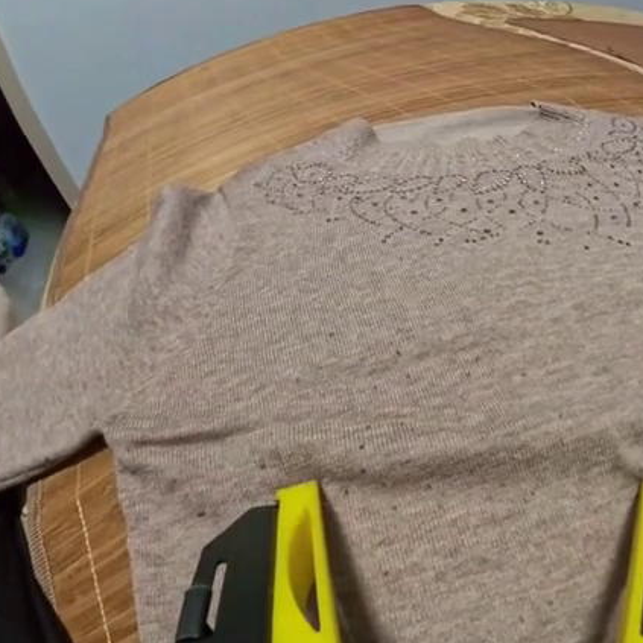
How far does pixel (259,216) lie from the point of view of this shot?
0.426 m
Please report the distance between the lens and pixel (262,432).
0.252 m
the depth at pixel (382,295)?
0.302 m
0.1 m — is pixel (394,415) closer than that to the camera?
nope
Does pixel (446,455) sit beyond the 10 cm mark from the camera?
yep
